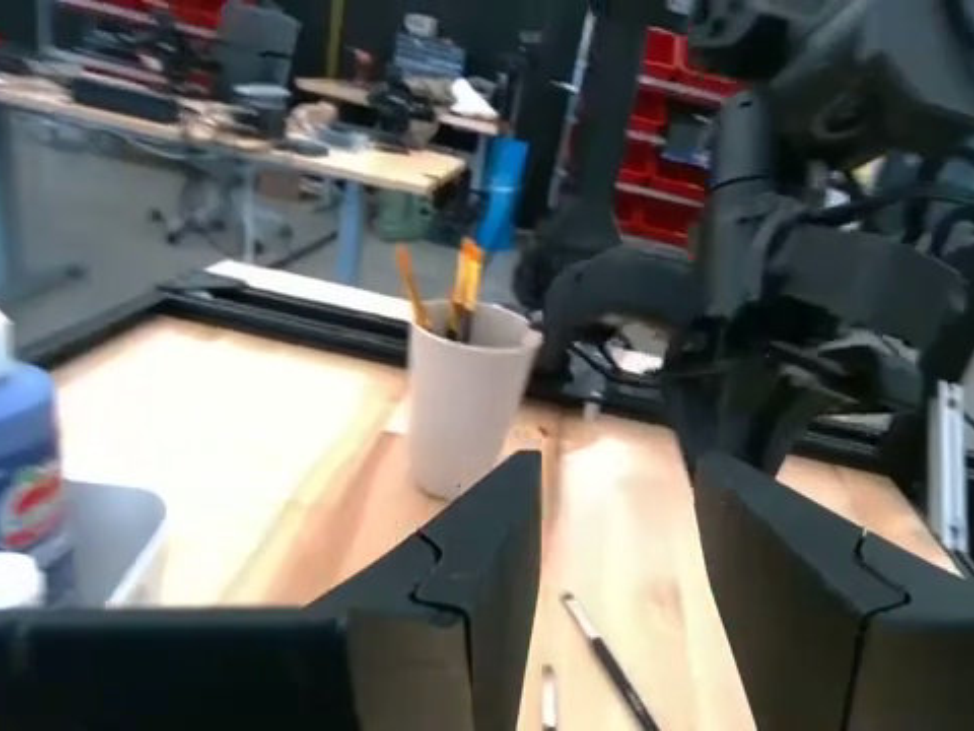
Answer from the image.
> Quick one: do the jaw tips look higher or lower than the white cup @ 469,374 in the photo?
lower
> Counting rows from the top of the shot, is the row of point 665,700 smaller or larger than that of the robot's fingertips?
larger
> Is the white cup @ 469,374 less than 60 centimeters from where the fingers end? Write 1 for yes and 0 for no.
1
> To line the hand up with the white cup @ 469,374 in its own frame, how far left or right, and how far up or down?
left by 6.9 centimeters / down by 8.5 centimeters
